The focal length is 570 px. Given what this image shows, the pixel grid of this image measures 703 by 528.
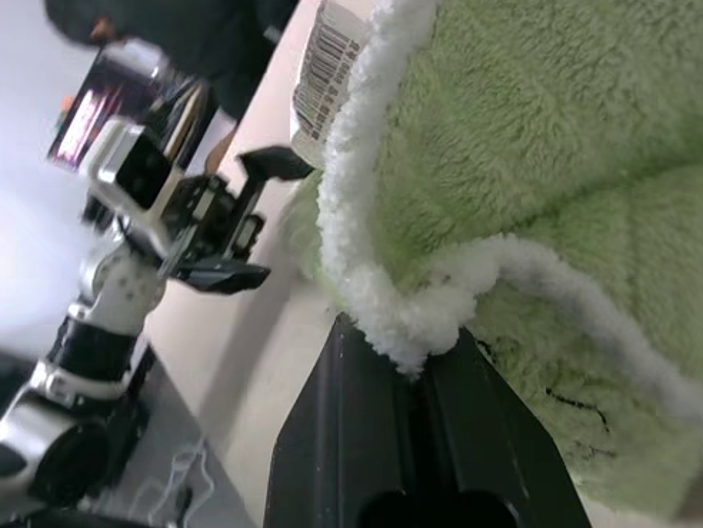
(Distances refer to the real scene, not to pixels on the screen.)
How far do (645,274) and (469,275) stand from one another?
34 millimetres

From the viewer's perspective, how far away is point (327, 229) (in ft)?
0.239

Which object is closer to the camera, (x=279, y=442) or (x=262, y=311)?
(x=279, y=442)

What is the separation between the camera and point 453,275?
0.077 m

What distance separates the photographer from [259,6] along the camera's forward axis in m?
0.966

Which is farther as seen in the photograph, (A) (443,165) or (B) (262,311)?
(B) (262,311)

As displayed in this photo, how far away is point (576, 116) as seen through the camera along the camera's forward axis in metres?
0.095

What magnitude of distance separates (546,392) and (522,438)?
31 mm

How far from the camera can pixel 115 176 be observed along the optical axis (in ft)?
1.056

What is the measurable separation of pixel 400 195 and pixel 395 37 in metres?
0.021

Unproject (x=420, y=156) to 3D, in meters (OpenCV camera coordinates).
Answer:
(0.010, -0.016, 0.083)

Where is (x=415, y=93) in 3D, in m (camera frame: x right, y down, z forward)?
(0.009, -0.024, 0.079)

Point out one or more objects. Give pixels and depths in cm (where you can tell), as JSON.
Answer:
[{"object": "towel", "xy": [622, 128], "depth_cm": 9.7}, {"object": "small white care tag", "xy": [329, 56]}]

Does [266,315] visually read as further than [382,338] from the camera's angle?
Yes

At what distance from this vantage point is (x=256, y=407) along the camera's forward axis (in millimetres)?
373

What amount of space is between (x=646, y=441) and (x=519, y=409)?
51 millimetres

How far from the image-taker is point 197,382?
44.8cm

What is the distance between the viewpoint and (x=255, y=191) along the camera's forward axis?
38.1 centimetres
